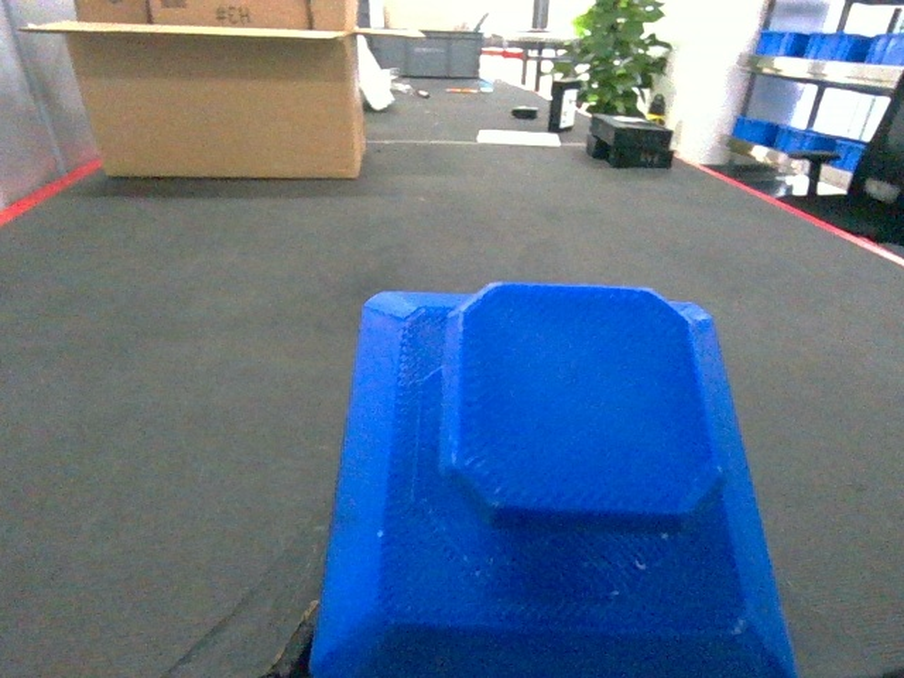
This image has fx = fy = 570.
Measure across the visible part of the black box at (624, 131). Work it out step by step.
True span ≈ 19.2 cm
Endpoints: (590, 129), (672, 136)
Span in the image = √((672 - 590)² + (136 - 129)²) = 82 px
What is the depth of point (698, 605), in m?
0.061
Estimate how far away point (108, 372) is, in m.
0.510
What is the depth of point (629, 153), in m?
1.237
